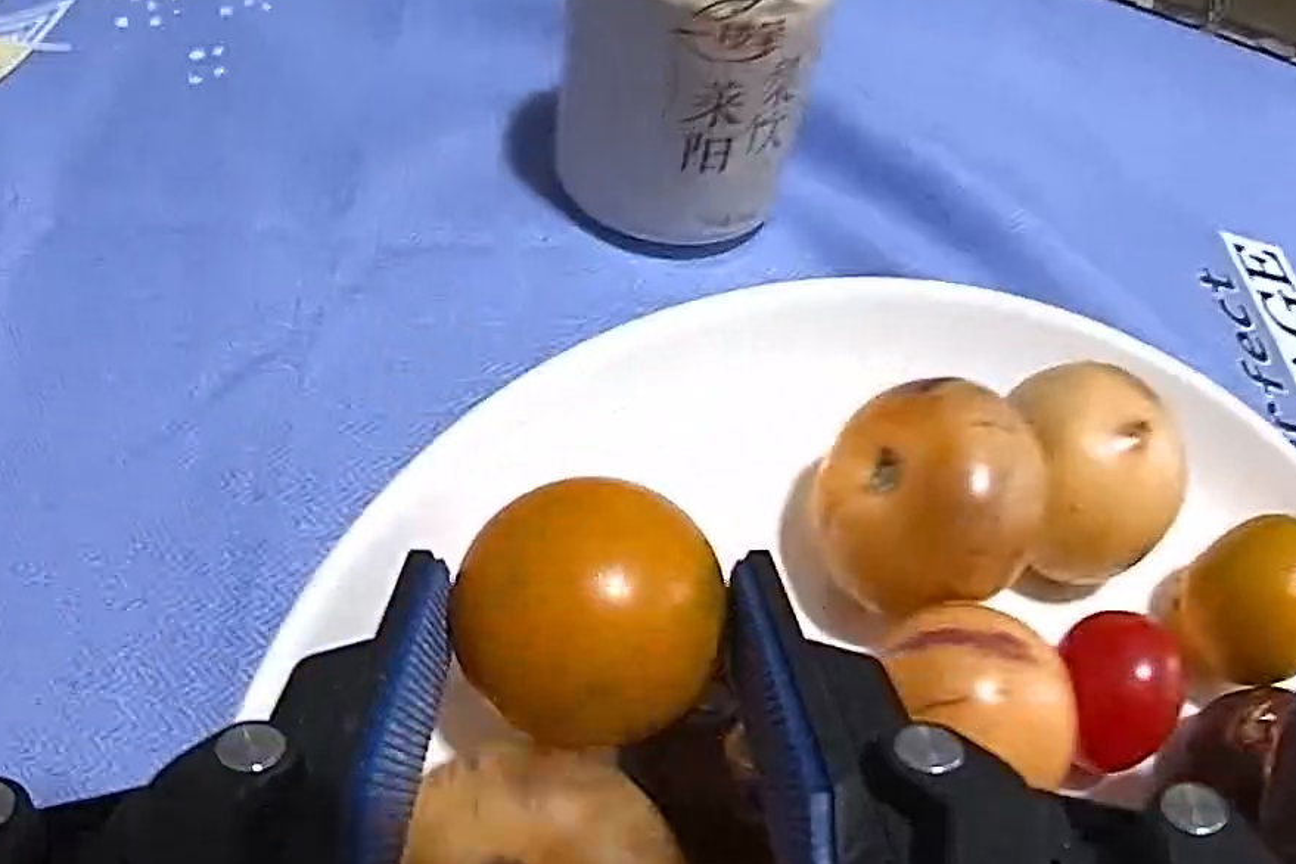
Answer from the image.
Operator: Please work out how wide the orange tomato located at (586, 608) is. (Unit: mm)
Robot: Approx. 37 millimeters
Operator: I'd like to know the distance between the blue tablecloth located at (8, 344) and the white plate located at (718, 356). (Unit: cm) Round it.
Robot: Approx. 17 centimeters
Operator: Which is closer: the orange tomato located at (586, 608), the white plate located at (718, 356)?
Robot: The orange tomato
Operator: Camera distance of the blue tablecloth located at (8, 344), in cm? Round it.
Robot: Approx. 19 centimeters
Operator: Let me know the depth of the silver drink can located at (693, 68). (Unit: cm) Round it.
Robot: Approx. 19 centimeters
